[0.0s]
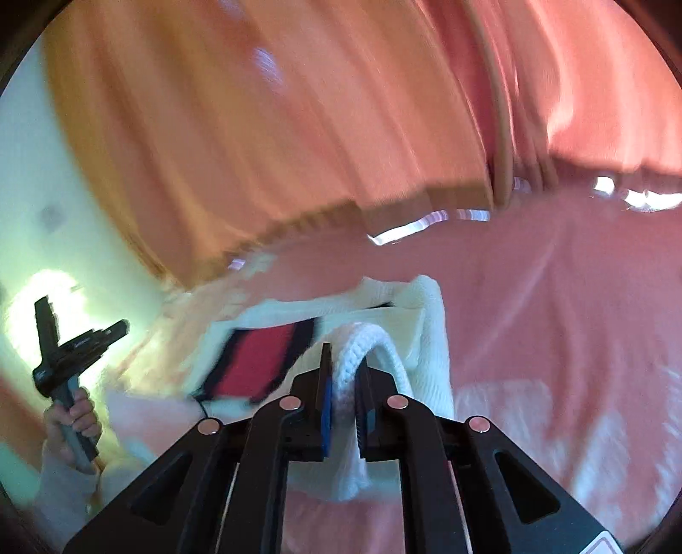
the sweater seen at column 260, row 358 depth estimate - 33 cm
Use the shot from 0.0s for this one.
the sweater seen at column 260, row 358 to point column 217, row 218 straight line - 47 cm
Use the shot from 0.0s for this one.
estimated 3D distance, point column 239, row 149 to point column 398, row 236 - 40 cm
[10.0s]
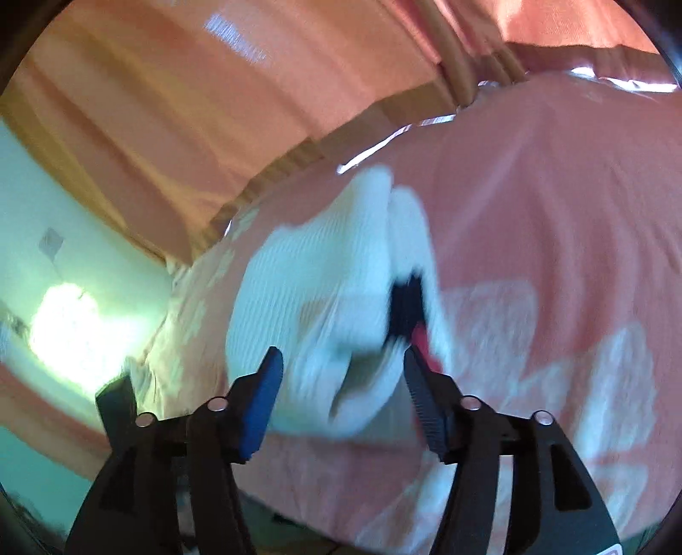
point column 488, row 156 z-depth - 26 cm
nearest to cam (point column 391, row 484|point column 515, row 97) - Point column 391, row 484
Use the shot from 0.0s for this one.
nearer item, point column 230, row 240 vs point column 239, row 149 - Point column 239, row 149
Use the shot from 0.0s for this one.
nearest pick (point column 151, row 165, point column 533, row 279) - Point column 533, row 279
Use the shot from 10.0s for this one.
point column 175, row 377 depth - 50 cm
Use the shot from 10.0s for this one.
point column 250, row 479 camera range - 23 cm
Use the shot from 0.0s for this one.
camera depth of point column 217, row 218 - 63 cm
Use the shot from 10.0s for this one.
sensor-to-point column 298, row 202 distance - 50 cm
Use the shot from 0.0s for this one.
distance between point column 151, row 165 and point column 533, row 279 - 83 cm
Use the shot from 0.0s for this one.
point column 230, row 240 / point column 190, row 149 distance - 28 cm
